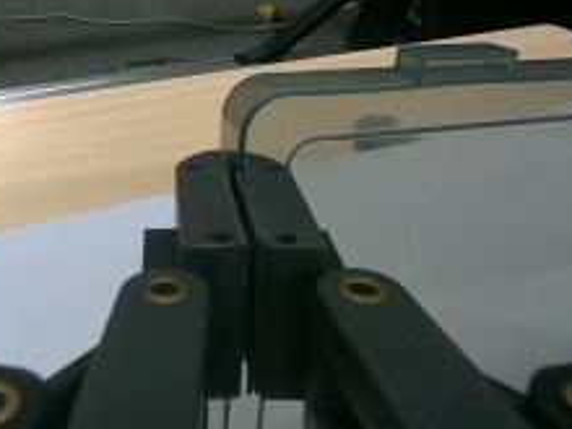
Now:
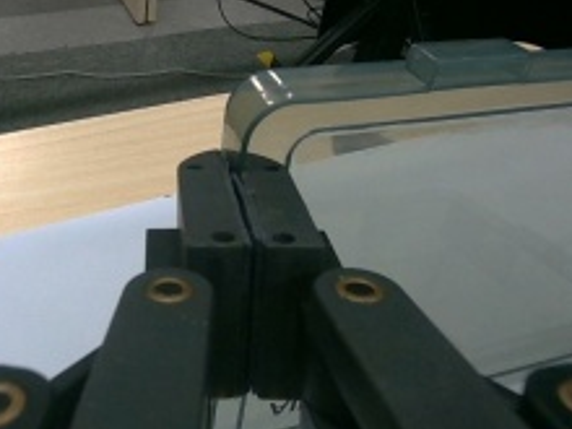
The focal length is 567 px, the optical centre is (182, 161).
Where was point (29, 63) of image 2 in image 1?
[21, 4]
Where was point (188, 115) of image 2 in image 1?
[193, 94]
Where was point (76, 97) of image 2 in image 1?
[69, 42]
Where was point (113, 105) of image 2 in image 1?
[106, 53]
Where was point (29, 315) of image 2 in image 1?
[22, 330]
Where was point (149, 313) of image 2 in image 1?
on the gripper
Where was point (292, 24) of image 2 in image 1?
out of view
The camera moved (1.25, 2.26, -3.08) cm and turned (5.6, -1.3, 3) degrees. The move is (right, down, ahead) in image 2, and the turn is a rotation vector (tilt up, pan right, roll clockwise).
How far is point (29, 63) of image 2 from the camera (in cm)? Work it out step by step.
Match in image 1: (21, 4)
Lens distortion: small
Corrected for the turn = (21, 4) rotated by (-5.6, 1.3, -3) degrees = (32, 71)
Shift in y = 71 - 63 = 8 px, too small to triangulate
Estimated depth ≈ 153.8 cm
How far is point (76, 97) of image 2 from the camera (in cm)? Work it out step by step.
Match in image 1: (69, 42)
Lens distortion: small
Corrected for the turn = (69, 42) rotated by (-5.6, 1.3, -3) degrees = (79, 105)
Shift in y = 105 - 97 = 8 px, too small to triangulate
Estimated depth ≈ 145.7 cm
